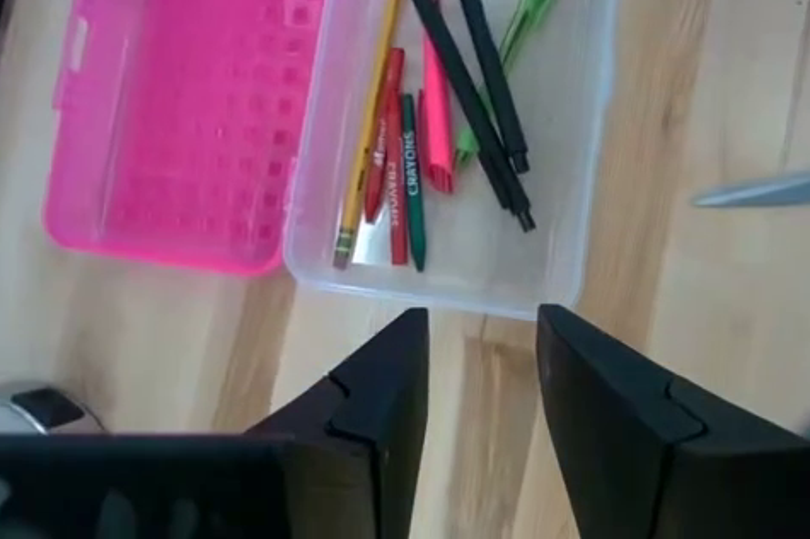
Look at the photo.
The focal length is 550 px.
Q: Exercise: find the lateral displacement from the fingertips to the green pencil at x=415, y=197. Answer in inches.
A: 0.8in to the left
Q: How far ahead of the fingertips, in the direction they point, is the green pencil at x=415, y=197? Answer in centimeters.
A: Approx. 16.4cm
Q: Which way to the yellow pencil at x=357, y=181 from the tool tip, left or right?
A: Left
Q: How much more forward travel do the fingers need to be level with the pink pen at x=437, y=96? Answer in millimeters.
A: Approx. 179mm
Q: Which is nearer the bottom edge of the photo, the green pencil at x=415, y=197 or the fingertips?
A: The fingertips
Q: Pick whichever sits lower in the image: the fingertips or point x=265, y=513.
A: Point x=265, y=513
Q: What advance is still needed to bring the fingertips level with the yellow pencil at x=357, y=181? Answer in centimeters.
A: Approx. 17.1cm
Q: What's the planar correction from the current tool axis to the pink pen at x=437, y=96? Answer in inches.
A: 0.4in to the left; 1.1in up
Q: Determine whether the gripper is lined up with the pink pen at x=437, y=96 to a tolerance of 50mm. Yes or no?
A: Yes
